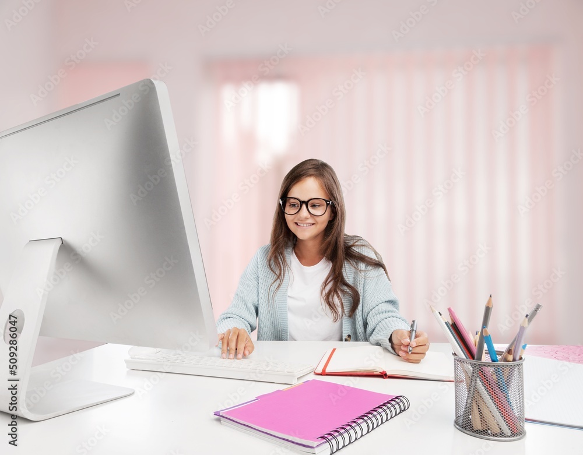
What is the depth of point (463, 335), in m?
0.663
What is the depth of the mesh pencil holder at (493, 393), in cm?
60.3
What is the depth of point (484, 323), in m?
0.628
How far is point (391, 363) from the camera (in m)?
0.949
